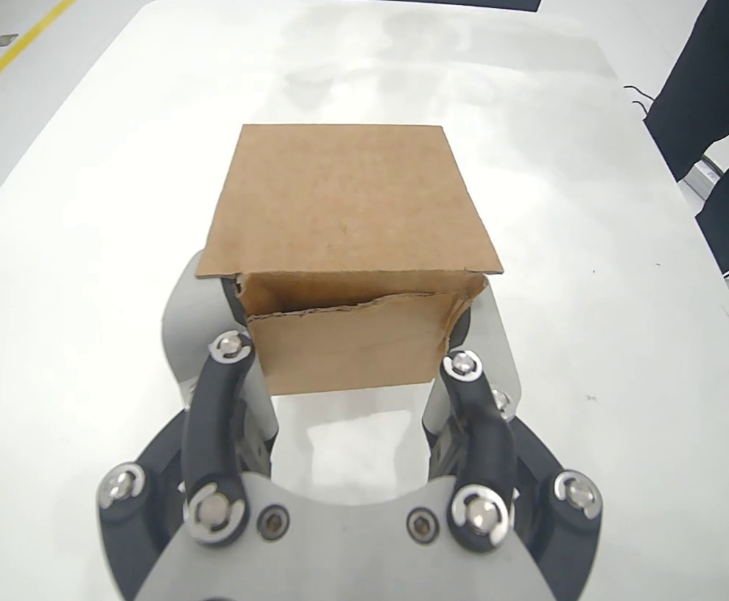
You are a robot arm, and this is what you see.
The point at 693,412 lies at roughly 21.1 cm from the camera.
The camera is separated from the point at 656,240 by 27.3 cm.
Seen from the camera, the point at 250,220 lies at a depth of 10.1 cm.
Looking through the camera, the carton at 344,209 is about 10.5 cm away.
